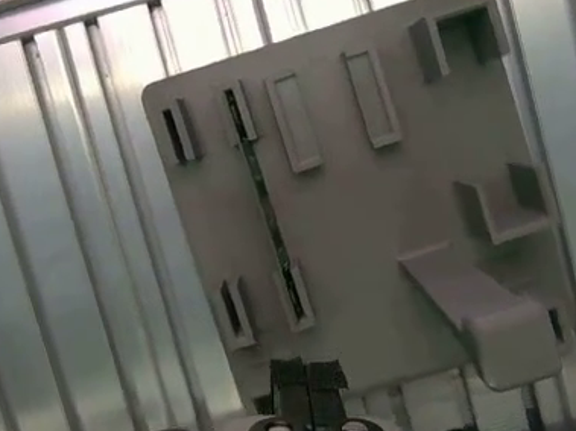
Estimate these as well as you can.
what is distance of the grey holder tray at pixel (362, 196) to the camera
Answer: The camera is 35.3 centimetres from the grey holder tray at pixel (362, 196).
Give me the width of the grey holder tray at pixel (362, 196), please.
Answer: 20.0 centimetres wide.
